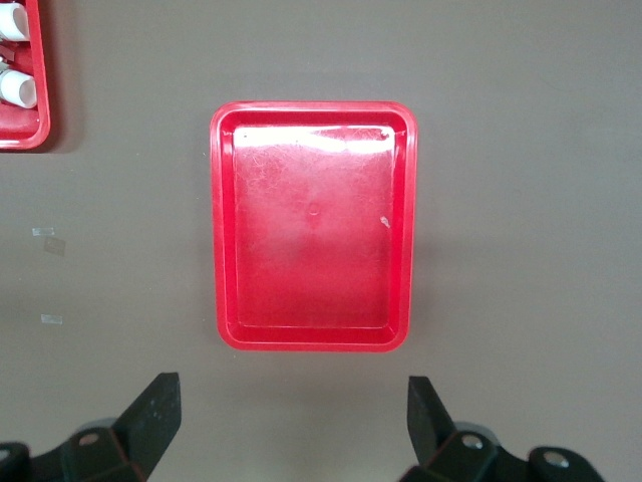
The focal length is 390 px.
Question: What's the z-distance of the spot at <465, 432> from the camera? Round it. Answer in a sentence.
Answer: The spot at <465, 432> appears at a camera distance of 11 centimeters.

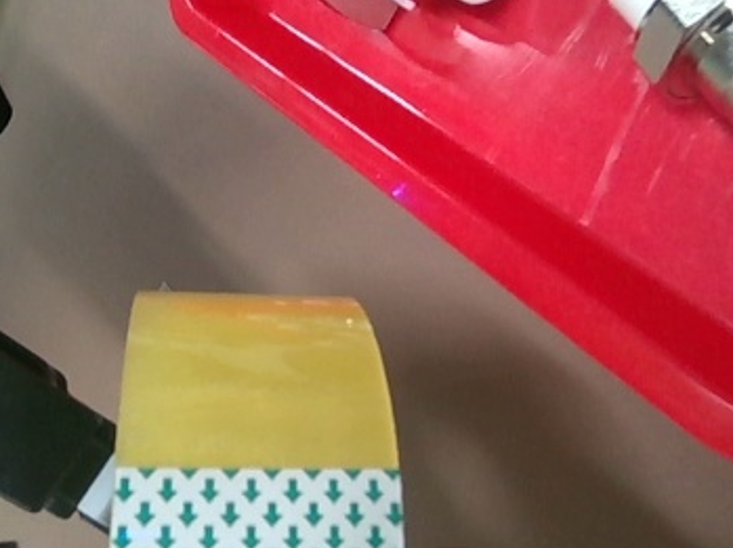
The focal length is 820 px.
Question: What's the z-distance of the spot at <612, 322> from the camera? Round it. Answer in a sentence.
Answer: The spot at <612, 322> appears at a camera distance of 23 centimeters.

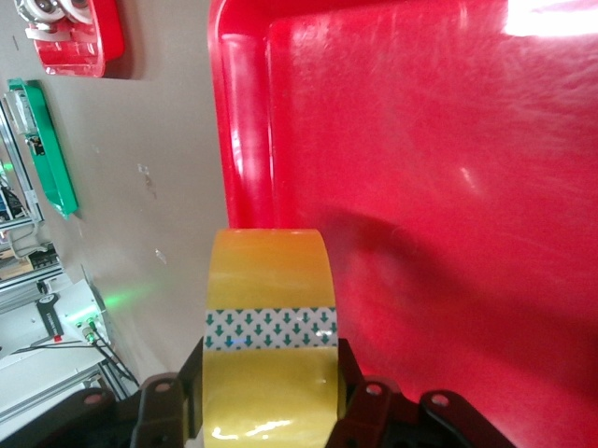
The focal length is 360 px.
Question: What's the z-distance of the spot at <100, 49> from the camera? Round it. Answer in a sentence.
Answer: The spot at <100, 49> appears at a camera distance of 37 centimeters.

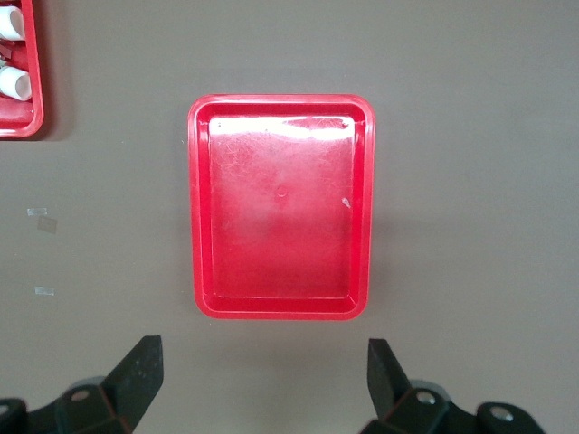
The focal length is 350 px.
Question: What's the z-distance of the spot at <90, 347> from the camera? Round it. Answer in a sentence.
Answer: The spot at <90, 347> appears at a camera distance of 59 centimeters.

